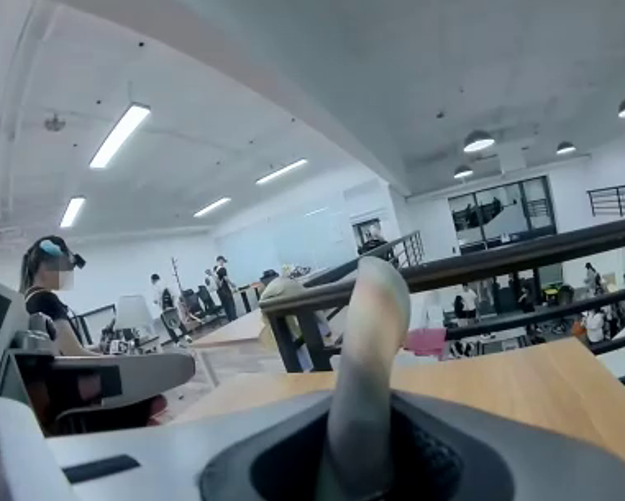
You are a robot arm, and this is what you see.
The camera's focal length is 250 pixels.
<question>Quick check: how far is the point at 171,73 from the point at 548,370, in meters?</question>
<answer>3.95</answer>
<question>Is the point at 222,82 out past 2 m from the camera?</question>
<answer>Yes</answer>
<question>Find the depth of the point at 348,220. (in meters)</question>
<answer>5.23</answer>
